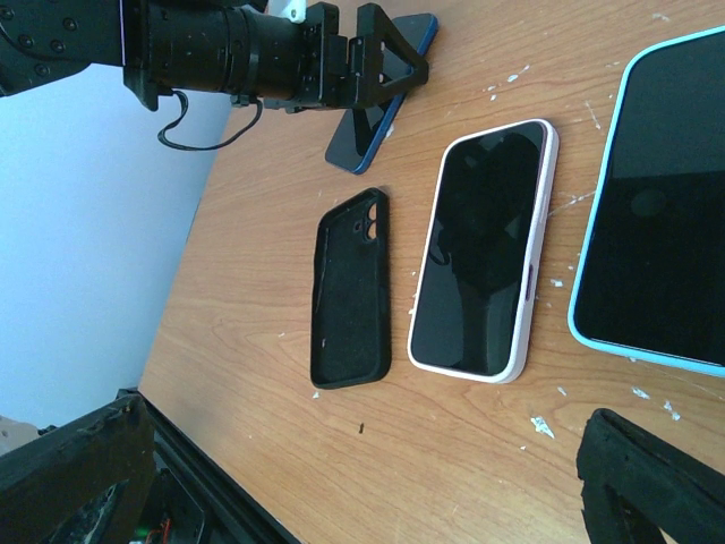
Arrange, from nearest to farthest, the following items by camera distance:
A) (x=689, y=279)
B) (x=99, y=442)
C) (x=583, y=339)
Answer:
(x=99, y=442), (x=689, y=279), (x=583, y=339)

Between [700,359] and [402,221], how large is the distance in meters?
0.204

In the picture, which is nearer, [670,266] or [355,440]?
[670,266]

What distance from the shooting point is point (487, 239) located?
25.3 centimetres

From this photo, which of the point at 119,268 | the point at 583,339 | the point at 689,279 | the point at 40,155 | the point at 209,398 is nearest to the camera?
the point at 689,279

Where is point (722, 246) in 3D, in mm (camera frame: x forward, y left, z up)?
(169, -139, 9)

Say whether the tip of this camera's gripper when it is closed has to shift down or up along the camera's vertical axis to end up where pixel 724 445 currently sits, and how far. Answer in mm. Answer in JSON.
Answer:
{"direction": "down", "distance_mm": 32}

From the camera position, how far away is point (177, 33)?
0.859 feet

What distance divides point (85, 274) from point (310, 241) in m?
0.454

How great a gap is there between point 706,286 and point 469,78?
21.9 centimetres

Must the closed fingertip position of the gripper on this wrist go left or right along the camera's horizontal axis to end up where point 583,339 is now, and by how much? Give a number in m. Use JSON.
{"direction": "right", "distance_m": 0.098}

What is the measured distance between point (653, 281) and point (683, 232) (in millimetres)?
23

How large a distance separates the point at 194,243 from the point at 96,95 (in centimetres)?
27.5

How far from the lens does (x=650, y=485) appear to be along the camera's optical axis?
0.072m

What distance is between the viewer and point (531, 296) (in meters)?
0.228

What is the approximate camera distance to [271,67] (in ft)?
0.994

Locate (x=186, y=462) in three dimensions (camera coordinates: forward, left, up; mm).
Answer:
(454, 181, -199)

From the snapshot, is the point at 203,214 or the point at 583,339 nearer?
the point at 583,339

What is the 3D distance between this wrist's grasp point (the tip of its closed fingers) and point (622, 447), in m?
0.048

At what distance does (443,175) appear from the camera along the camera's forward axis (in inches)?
11.55

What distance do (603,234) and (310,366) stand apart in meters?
0.226

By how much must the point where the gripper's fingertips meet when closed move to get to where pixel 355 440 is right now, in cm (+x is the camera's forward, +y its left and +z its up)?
(20.3, 0.6, -8.2)

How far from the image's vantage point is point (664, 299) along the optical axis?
0.585ft

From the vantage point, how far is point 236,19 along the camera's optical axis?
0.921ft

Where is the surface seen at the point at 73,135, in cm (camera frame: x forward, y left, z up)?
(65.2, 43.0, 20.0)

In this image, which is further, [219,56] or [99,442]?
[219,56]

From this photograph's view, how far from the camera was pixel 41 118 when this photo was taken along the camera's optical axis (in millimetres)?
628
